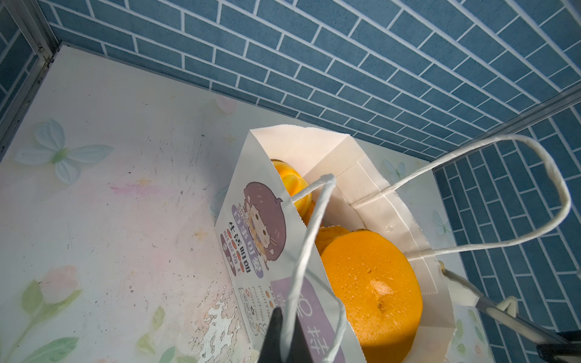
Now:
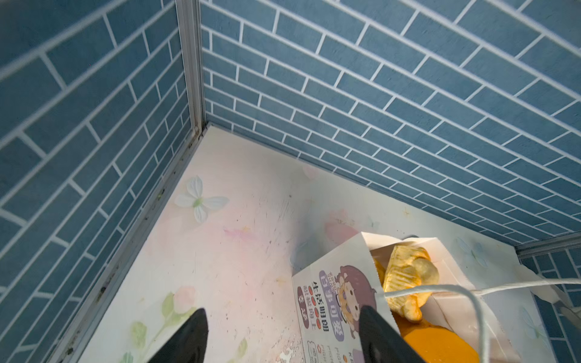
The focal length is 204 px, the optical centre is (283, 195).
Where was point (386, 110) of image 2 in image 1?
[297, 5]
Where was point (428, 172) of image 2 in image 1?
[353, 92]
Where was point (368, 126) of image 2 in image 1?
[281, 33]
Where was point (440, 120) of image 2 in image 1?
[357, 17]
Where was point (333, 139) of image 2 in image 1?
[245, 56]
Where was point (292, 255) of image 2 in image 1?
[212, 203]
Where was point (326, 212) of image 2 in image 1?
hidden
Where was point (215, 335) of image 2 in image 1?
[117, 314]
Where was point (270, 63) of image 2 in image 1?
out of view
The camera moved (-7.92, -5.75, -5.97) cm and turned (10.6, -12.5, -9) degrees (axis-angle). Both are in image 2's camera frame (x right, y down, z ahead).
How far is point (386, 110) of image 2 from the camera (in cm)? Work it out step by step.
In image 1: (297, 5)
Lens distortion: small, but non-square pixels can throw off triangulation
Estimated depth ≈ 47.4 cm
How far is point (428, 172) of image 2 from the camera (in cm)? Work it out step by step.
In image 1: (353, 92)
Lens distortion: small, but non-square pixels can throw off triangulation
Estimated depth ≈ 59.2 cm
